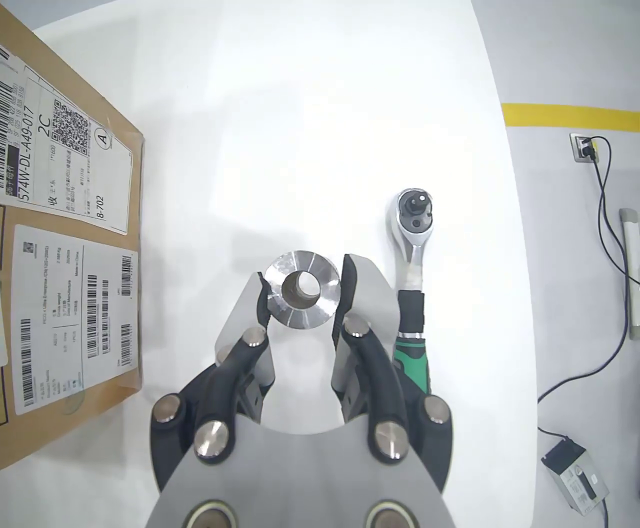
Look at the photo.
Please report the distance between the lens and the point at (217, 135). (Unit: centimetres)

Approximately 26.4 centimetres.

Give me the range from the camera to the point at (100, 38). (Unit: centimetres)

Around 27.3 centimetres.

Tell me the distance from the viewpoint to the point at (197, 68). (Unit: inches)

About 10.5 inches.

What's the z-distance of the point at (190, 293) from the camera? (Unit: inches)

Around 10.2 inches.

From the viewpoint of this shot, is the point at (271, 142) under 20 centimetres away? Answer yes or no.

No.

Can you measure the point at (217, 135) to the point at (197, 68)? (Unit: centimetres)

That's roughly 8.8 centimetres.

